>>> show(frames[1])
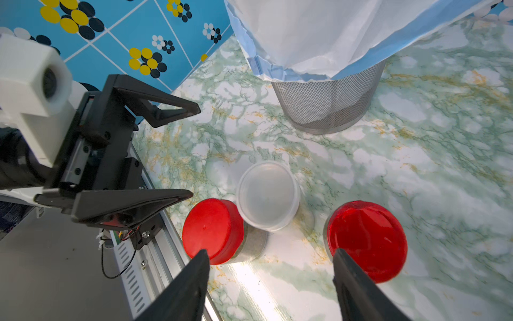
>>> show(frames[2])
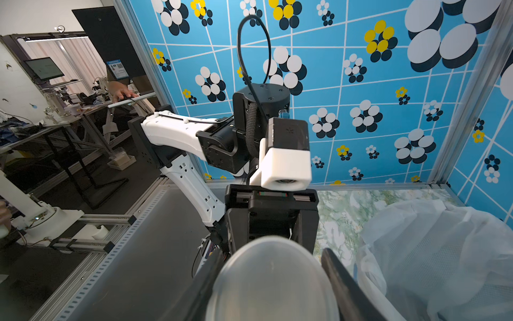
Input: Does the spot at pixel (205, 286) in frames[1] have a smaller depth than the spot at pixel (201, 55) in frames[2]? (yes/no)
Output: yes
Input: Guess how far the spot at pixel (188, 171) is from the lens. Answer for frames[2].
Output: 0.470 metres
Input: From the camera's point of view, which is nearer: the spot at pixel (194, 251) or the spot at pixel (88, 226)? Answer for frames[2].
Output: the spot at pixel (194, 251)
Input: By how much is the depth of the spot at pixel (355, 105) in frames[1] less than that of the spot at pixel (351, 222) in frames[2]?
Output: 0.302 metres
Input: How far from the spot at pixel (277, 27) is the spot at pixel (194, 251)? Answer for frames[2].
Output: 0.706 metres
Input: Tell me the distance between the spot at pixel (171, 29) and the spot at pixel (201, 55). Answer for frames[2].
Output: 0.106 metres
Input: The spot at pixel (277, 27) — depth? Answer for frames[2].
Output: 0.509 metres
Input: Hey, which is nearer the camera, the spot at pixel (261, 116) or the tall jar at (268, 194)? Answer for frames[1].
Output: the tall jar at (268, 194)
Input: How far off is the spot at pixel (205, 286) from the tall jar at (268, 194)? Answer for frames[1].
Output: 0.075 metres
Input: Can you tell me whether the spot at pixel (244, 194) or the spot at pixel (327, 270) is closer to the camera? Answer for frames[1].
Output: the spot at pixel (244, 194)
